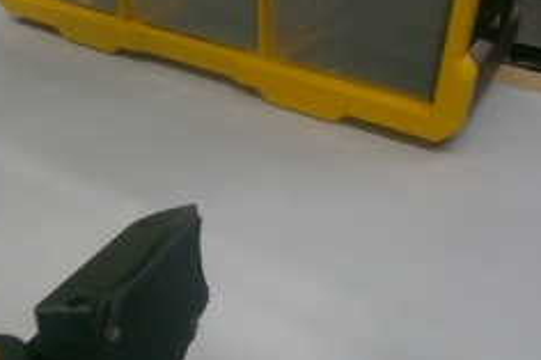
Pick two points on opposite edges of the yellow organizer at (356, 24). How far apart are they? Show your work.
True span ≈ 32.8 cm
Edges: (67, 37), (510, 37)
Span in pixels = 510 - 67 = 443 px
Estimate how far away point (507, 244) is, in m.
0.236
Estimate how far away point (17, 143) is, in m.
0.273
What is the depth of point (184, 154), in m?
0.276
